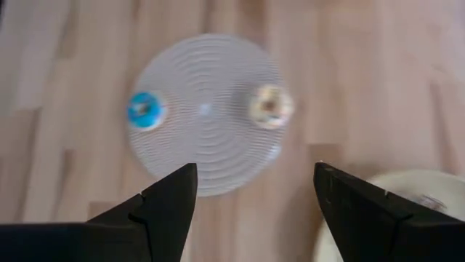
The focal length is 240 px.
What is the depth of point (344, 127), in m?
0.253
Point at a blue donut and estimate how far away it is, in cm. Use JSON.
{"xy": [146, 106], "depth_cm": 27.0}
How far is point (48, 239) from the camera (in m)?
0.035
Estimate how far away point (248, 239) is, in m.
0.249
